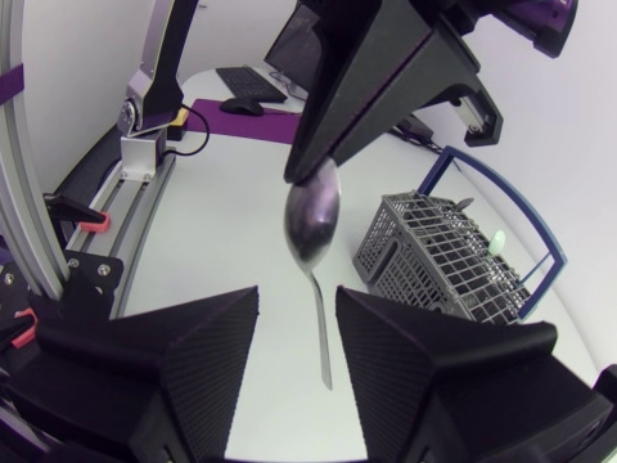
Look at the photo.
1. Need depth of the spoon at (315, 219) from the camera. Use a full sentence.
In this image, the depth of the spoon at (315, 219) is roughly 3.4 inches.
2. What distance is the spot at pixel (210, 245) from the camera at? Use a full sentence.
The spot at pixel (210, 245) has a depth from the camera of 15.0 inches.
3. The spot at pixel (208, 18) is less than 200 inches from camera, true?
Yes
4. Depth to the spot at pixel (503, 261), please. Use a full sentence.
Judging by eye, the spot at pixel (503, 261) is 13.0 inches from the camera.
